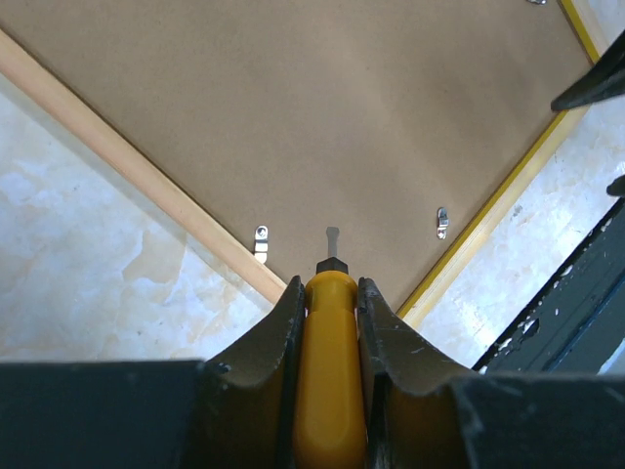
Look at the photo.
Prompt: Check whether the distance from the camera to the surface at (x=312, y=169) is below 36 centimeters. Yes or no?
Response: Yes

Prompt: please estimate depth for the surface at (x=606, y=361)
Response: 40.7 centimeters

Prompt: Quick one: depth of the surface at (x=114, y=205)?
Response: 24.4 centimeters

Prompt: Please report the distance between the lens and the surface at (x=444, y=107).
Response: 30.2 centimeters

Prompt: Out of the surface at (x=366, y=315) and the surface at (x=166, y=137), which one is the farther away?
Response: The surface at (x=166, y=137)

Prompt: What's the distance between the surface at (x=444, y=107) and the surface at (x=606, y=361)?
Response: 31.6 centimeters

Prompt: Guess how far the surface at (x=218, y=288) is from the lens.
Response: 27.1 centimeters

